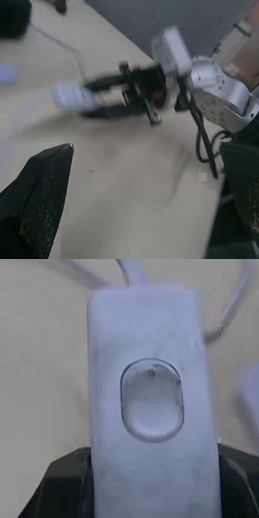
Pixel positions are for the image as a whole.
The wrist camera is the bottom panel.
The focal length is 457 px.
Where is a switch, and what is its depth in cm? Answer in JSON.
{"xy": [151, 436], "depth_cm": 8.5}
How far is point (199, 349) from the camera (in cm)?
9.1
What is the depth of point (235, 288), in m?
0.272
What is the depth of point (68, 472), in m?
0.077
